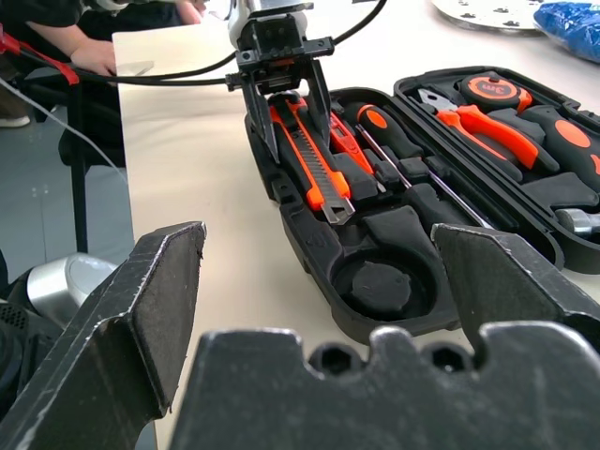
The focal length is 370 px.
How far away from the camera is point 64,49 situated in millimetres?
796

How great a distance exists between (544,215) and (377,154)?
123 mm

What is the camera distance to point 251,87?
0.907 ft

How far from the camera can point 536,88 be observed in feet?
1.153

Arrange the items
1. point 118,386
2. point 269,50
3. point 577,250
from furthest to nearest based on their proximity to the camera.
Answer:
point 269,50, point 577,250, point 118,386

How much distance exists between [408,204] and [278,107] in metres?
0.132

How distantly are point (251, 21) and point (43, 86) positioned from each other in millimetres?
807

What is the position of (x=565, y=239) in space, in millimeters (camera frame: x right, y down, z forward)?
(157, 11, 216)

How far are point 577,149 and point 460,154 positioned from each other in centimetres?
8.6

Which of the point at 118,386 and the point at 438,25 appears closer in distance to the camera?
the point at 118,386

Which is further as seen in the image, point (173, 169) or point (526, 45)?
point (526, 45)

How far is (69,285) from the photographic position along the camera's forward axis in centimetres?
32.9

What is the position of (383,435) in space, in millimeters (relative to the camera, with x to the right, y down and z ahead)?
(9, 23, 39)

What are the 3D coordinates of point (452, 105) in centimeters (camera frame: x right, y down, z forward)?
(14.2, -10.5, 33.9)

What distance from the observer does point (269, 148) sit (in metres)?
0.275

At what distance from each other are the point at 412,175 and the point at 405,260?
0.079 meters

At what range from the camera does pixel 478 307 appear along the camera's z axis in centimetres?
8.1

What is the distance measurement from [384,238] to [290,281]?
63mm

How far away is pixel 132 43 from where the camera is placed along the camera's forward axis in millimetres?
539

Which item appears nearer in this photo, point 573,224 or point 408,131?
point 573,224

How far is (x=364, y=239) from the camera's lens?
229 mm

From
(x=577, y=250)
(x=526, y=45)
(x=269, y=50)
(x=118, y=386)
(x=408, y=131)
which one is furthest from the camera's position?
(x=526, y=45)

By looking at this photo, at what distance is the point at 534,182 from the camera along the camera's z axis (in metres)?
0.256
